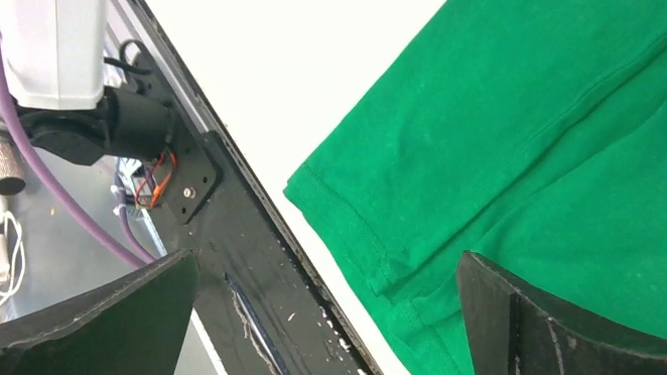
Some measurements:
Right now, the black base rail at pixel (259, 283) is 22.1 cm from the gripper tips.
